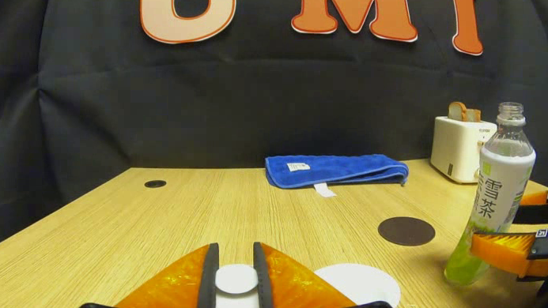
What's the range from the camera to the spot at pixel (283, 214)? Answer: Looks like 17.7 in.
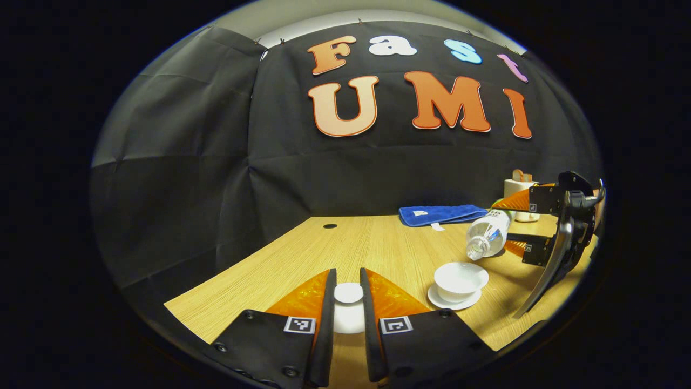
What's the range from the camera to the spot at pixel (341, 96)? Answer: Looks like 25.0 in.
